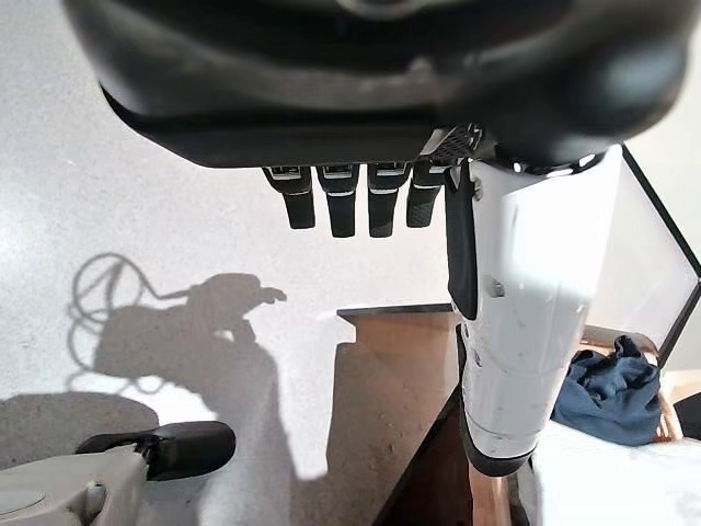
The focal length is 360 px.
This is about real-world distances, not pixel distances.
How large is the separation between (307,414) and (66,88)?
0.599 m

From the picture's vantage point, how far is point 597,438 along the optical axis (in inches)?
11.21

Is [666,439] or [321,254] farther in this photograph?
[321,254]

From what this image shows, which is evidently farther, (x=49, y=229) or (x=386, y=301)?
(x=386, y=301)

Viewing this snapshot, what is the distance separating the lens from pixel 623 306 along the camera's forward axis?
107.8 cm

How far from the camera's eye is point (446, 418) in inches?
12.72

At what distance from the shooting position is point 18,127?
0.477m

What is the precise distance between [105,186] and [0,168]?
0.116 metres

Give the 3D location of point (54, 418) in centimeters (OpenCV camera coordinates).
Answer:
(-35.3, 18.5, 40.8)

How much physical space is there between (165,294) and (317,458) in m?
0.320

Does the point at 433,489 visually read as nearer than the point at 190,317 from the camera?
Yes

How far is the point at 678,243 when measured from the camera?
1278 millimetres

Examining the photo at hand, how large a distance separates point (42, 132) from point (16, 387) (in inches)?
13.26

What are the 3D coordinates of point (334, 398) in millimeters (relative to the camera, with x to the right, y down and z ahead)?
(-40, 221, 558)

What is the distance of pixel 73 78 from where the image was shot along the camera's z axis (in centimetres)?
52.6

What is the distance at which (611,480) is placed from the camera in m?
0.235

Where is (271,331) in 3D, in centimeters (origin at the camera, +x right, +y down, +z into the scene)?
(-13.8, 11.4, 54.9)

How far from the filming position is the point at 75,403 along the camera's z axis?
1.379ft

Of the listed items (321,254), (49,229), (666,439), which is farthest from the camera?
(321,254)

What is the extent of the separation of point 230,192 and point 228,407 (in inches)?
13.01

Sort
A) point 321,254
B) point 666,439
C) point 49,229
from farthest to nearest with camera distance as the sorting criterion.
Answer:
point 321,254 → point 49,229 → point 666,439

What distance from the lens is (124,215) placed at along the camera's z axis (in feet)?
1.644

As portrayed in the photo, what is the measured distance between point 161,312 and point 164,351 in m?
0.052
